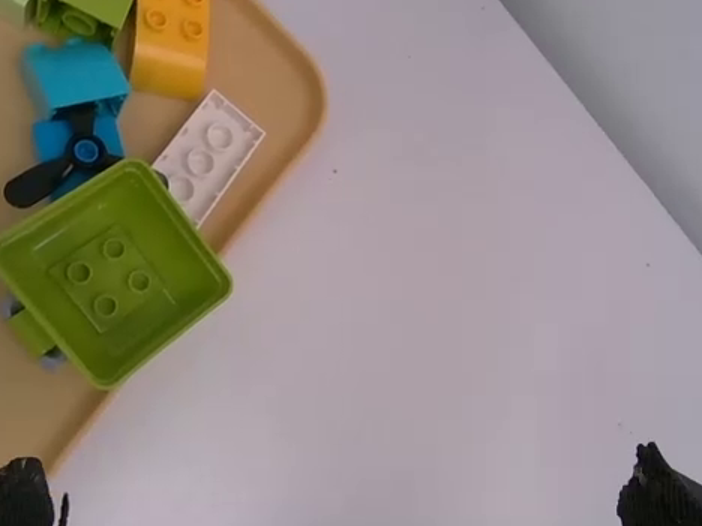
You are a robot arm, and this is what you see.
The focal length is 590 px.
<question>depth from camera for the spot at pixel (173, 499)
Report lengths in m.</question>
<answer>Close to 0.251 m.</answer>
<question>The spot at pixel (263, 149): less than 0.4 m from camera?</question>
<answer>yep</answer>
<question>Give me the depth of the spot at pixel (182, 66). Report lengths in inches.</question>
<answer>About 10.3 in.</answer>
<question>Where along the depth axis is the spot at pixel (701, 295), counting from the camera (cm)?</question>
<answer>Roughly 47.1 cm.</answer>
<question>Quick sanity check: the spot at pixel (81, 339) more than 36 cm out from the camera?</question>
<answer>nope</answer>
